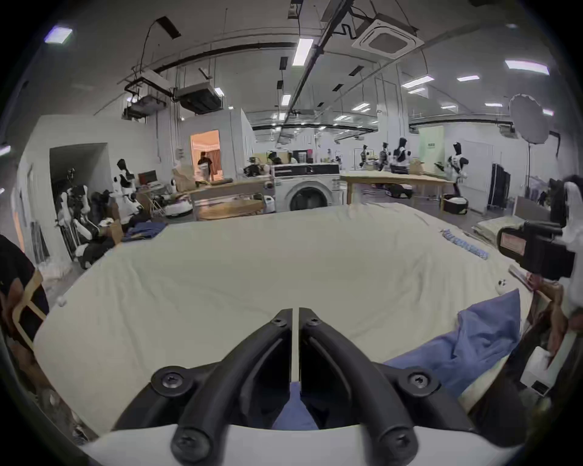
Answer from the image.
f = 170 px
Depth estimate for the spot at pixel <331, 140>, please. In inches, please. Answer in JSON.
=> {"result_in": 275.4}
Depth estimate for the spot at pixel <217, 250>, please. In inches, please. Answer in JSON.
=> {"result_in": 24.4}
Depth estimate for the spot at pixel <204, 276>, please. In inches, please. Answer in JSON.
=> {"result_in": 18.3}
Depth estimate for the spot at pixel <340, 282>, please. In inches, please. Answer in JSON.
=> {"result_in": 16.7}
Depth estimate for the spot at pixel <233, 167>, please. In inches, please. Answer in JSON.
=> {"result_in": 223.0}
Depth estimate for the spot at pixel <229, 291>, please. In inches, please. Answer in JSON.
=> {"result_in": 16.1}
